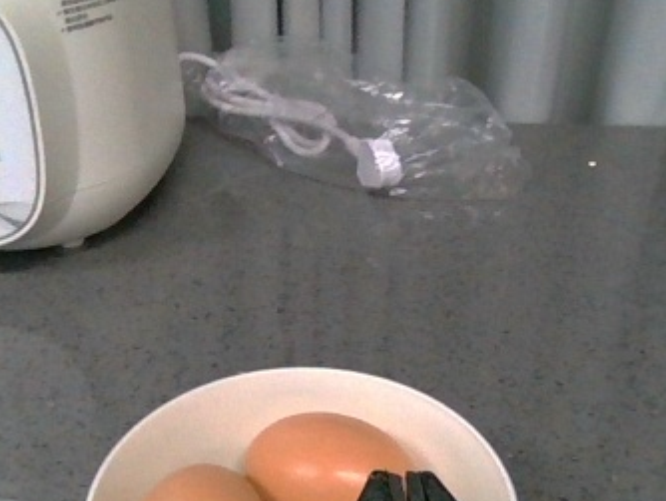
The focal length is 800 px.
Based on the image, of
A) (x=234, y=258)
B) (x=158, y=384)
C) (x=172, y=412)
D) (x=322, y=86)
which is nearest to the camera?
(x=172, y=412)

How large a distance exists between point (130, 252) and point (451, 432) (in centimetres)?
25.5

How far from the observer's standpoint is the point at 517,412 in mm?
318

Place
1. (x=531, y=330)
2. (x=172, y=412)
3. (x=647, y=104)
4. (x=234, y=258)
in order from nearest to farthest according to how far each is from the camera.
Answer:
(x=172, y=412) < (x=531, y=330) < (x=234, y=258) < (x=647, y=104)

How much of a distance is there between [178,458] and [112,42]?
232 mm

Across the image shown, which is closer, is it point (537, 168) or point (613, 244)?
point (613, 244)

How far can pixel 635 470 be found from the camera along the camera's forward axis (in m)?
0.288

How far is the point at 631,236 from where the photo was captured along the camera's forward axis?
46.6cm

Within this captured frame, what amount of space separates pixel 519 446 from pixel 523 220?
21.1 cm

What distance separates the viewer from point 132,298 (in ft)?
1.296

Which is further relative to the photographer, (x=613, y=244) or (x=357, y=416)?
(x=613, y=244)

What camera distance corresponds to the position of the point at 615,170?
55.9 centimetres

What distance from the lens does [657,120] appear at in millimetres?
657

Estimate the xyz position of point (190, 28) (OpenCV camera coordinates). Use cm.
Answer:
(-10.8, -16.7, 61.5)

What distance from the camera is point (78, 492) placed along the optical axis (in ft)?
0.900

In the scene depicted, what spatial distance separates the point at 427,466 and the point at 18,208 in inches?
9.55

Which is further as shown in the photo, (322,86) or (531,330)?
(322,86)

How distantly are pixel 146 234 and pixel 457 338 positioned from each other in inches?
7.74

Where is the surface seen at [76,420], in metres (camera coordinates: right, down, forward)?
(-0.102, 0.068, 0.310)

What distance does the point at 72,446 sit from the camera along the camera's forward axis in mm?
296

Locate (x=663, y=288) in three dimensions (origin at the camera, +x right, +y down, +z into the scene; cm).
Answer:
(17.0, 2.0, 41.0)

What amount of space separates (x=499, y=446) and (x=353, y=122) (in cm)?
27.9

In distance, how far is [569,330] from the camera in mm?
373
